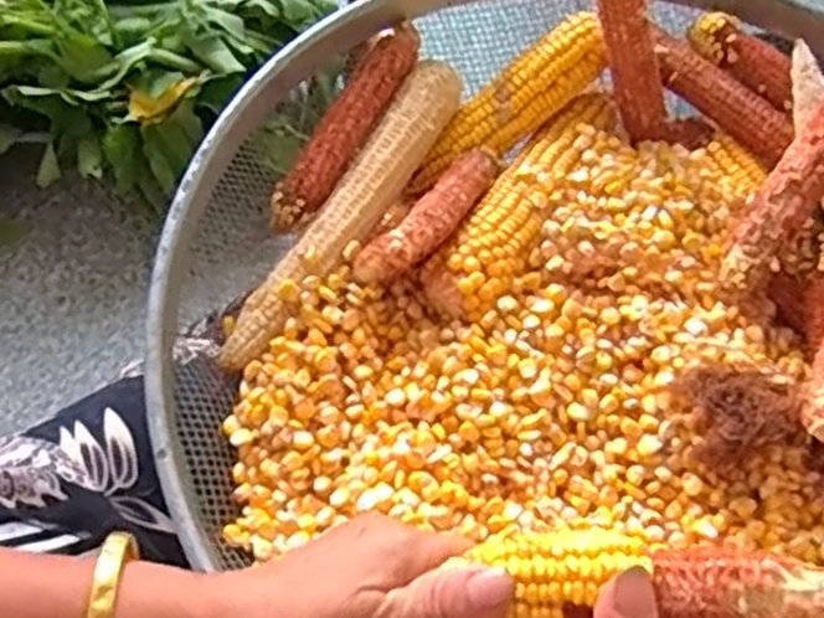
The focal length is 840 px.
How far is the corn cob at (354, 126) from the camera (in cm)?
51.3
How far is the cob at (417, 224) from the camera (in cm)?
50.2
